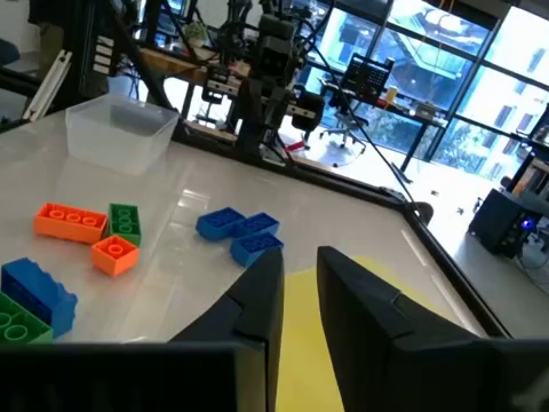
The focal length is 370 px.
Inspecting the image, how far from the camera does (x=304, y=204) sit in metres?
0.683

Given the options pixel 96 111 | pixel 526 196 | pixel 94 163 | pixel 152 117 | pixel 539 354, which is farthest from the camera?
pixel 526 196

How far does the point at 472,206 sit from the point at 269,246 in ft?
13.056

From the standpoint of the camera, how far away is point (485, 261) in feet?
9.771

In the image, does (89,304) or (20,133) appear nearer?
(89,304)

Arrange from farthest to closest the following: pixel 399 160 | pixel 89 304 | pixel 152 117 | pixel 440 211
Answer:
pixel 399 160, pixel 440 211, pixel 152 117, pixel 89 304

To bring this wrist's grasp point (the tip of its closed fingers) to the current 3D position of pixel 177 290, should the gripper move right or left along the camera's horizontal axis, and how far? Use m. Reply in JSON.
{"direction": "left", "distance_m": 0.107}

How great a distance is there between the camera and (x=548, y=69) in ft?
14.243

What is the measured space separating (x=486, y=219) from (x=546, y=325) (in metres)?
1.199

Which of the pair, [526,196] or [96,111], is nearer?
[96,111]

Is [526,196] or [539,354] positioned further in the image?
[526,196]

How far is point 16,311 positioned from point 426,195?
4119mm

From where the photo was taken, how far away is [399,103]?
4.222 metres

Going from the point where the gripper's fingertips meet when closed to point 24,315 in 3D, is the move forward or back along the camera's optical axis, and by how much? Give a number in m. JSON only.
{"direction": "forward", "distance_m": 0.157}

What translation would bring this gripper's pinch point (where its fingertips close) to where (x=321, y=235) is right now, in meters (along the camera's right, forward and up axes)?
(0.065, 0.484, -0.028)

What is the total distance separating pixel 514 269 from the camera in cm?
303.1

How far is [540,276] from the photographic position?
3066mm

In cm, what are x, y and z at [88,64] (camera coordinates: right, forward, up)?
(-35.4, 70.2, 26.9)

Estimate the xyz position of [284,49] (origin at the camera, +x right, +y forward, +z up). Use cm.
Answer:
(1.4, 55.4, 23.3)

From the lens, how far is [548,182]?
3.452 m

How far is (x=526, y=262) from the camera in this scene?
321.5cm

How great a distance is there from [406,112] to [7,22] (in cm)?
379.9

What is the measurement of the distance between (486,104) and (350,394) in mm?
5198

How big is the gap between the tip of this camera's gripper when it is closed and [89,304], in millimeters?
280

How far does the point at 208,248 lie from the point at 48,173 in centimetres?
23.8

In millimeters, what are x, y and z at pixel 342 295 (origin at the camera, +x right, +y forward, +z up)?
(16, 86, -21)

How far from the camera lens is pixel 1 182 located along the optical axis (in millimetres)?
435
